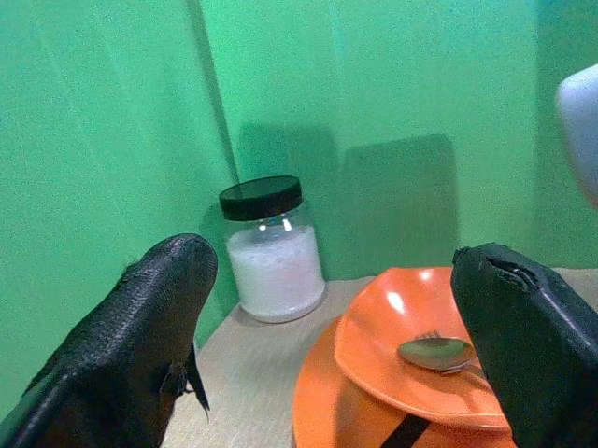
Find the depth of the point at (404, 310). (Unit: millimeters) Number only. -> 367
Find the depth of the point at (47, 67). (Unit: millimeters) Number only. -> 298
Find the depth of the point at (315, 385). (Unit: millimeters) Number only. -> 329
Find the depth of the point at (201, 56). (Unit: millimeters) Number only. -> 469
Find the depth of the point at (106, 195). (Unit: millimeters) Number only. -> 337
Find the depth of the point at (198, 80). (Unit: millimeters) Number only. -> 462
